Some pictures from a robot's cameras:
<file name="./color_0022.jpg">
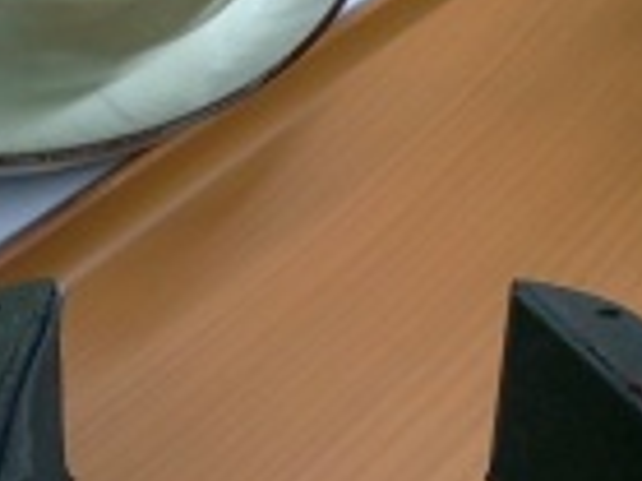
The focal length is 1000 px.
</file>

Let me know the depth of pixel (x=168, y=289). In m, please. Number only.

0.20

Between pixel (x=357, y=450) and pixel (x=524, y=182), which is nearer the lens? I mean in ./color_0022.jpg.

pixel (x=357, y=450)

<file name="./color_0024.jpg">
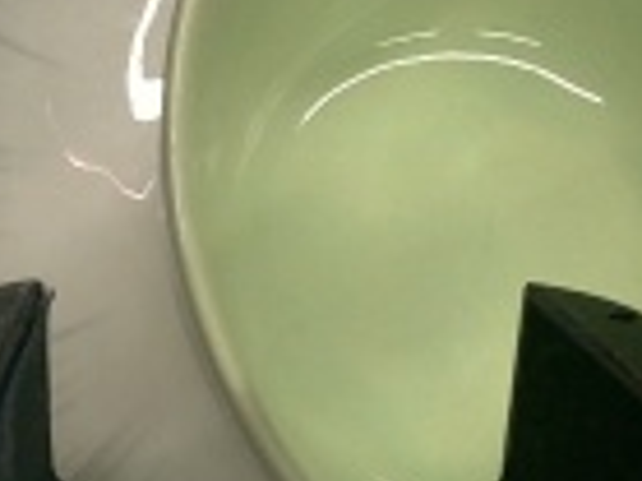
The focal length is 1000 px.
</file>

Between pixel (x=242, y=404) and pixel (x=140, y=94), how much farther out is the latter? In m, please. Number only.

0.07

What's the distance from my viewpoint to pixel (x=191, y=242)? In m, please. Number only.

0.10

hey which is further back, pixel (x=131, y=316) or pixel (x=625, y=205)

pixel (x=625, y=205)

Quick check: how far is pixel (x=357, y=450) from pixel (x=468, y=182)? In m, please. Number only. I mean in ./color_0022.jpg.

0.07

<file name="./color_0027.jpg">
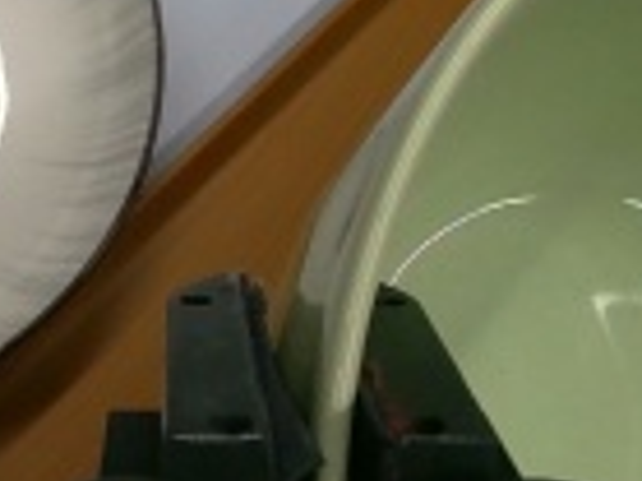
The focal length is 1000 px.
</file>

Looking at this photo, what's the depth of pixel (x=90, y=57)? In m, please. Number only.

0.23

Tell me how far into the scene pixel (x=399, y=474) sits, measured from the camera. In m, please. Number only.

0.07

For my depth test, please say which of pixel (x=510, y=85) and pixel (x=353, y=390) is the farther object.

pixel (x=510, y=85)

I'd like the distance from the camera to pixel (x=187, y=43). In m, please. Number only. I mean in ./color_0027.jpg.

0.26

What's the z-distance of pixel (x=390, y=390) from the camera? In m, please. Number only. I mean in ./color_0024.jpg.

0.18

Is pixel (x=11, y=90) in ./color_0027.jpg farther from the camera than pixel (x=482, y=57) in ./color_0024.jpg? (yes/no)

Yes

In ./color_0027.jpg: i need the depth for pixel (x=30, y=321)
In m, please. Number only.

0.19

